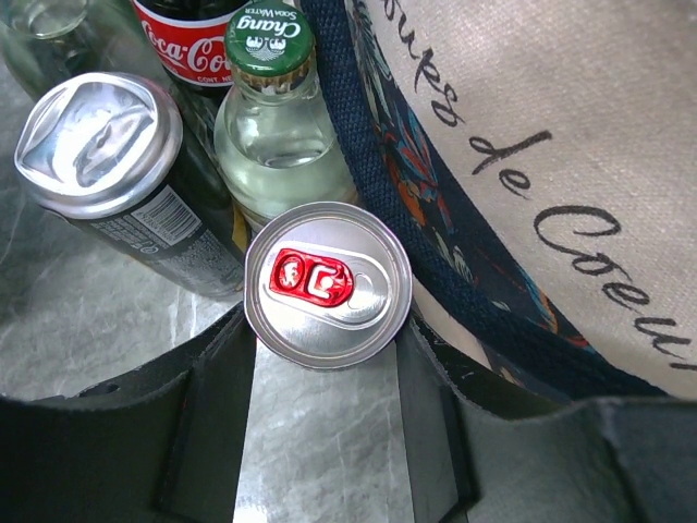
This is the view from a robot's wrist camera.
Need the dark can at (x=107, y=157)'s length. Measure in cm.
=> 10.2 cm
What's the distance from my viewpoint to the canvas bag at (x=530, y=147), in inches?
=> 3.6 in
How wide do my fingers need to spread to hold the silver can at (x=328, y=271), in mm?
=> 50 mm
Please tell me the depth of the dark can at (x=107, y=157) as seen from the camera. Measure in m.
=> 0.136 m
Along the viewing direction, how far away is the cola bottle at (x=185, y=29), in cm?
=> 15.8 cm
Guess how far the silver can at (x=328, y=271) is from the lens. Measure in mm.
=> 129 mm
